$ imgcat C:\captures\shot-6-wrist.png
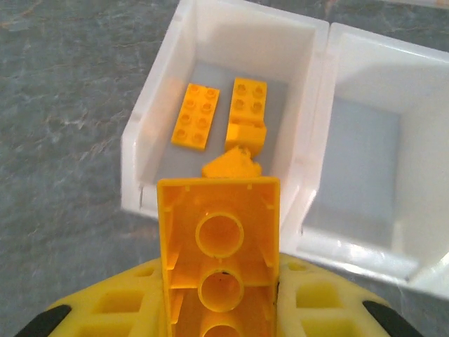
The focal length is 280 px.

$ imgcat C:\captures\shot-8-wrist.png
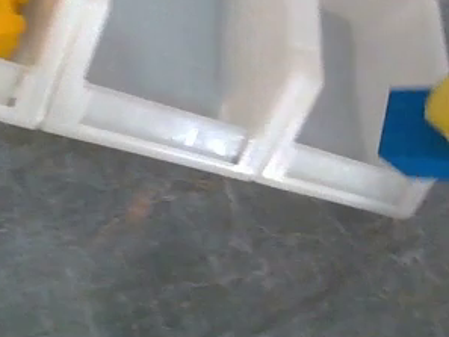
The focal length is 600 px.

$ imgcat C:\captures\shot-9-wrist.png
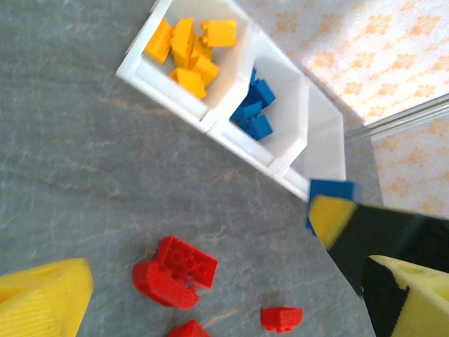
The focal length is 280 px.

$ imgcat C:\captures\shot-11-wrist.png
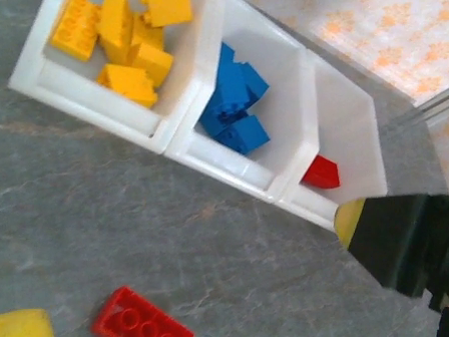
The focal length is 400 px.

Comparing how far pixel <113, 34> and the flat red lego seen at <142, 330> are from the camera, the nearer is the flat red lego seen at <142, 330>.
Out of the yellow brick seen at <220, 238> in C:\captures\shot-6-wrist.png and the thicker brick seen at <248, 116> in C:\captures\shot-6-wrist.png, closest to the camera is the yellow brick.
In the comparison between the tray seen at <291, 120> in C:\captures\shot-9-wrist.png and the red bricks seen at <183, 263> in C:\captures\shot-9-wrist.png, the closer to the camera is the red bricks.
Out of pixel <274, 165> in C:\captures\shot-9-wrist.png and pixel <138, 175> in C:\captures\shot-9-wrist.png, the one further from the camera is pixel <274, 165> in C:\captures\shot-9-wrist.png.
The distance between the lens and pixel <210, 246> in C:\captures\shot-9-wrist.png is 330 mm.
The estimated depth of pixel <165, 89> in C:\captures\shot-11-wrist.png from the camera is 353 mm.
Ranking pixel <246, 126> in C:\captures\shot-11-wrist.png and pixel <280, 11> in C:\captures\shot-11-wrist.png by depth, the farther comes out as pixel <280, 11> in C:\captures\shot-11-wrist.png.
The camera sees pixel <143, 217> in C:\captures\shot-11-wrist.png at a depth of 325 mm.
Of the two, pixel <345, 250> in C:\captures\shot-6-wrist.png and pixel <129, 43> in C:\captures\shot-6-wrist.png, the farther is pixel <129, 43> in C:\captures\shot-6-wrist.png.
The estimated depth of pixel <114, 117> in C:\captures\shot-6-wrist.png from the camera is 268 mm.
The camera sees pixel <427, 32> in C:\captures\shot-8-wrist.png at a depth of 396 mm.
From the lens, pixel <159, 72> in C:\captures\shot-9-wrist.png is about 295 mm away.
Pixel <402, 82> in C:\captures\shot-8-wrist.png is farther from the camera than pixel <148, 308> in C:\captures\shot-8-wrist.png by 97 mm.
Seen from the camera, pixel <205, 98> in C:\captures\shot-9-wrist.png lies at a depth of 359 mm.
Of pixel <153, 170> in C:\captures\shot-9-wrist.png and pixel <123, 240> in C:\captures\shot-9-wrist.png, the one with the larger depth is pixel <153, 170> in C:\captures\shot-9-wrist.png.
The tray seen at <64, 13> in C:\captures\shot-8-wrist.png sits 256 mm from the camera.
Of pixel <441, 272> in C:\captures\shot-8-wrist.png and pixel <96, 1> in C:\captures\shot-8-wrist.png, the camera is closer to pixel <96, 1> in C:\captures\shot-8-wrist.png.
